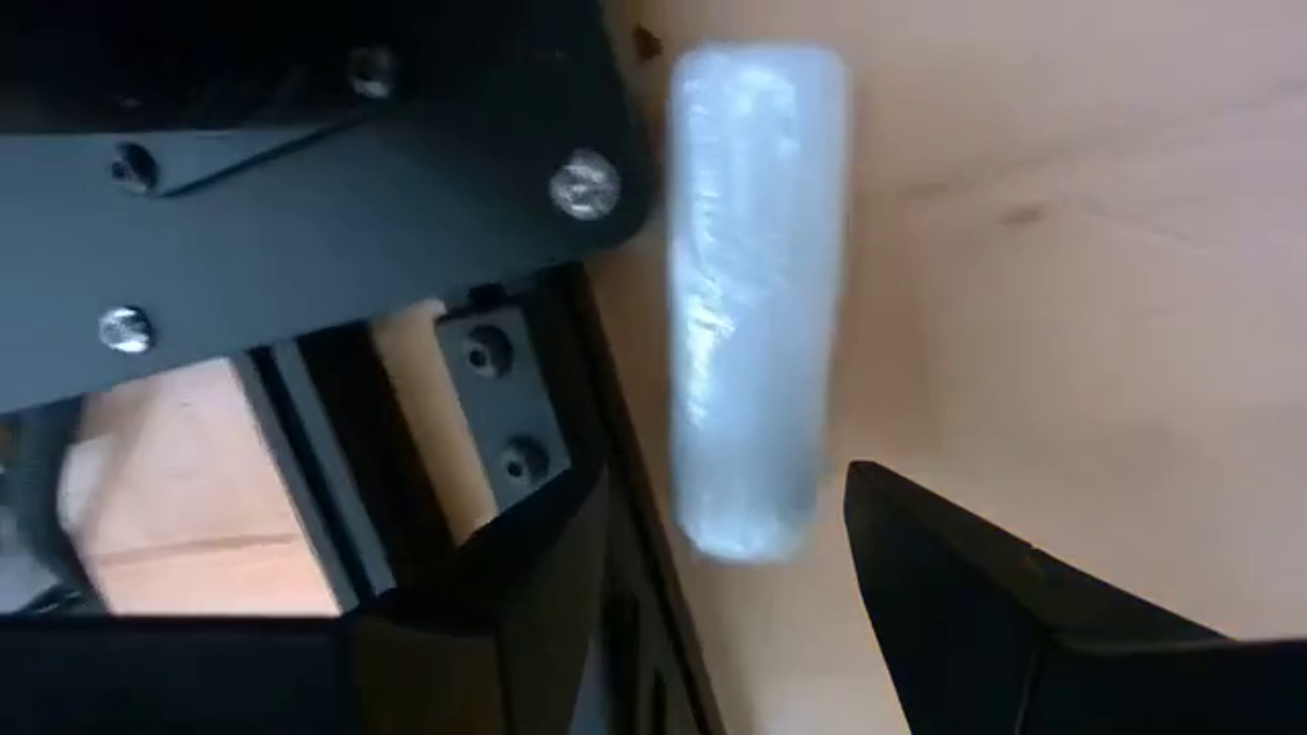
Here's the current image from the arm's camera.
Query: Any idea how wide the pale cylinder is? Give it in cm. Return JSON.
Result: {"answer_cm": 2.9}
Query: How far into the scene is the pale cylinder, counting from the camera? Give it in cm. Return JSON.
Result: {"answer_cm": 11.0}
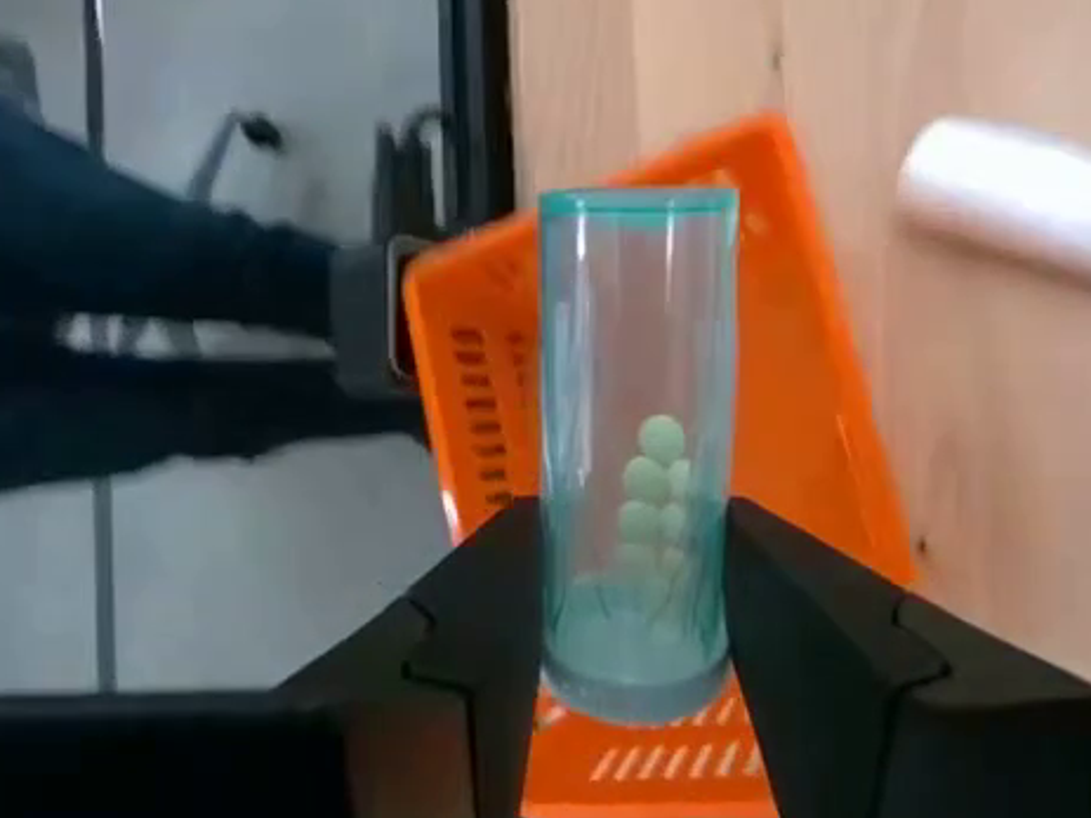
Query: Any idea how wide the teal vial is? Give it in cm. Return JSON.
Result: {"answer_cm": 2.3}
Query: How far into the scene is the teal vial, counting from the camera? Give it in cm. Return JSON.
Result: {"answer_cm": 9.3}
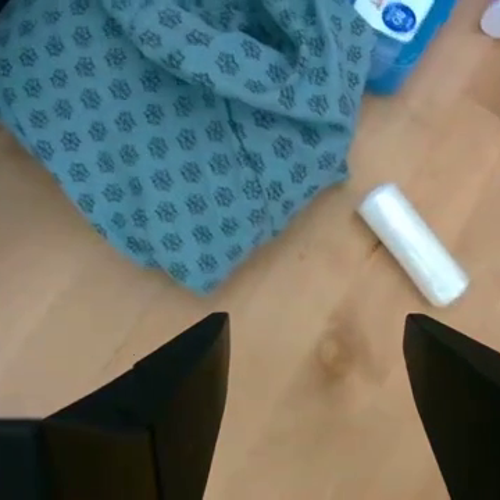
Query: Any idea how wide one of the cylinders is? Give it in cm. Return JSON.
Result: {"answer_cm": 2.9}
Query: How far into the scene is the cylinders, counting from the camera? Give it in cm. Return JSON.
Result: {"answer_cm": 27.3}
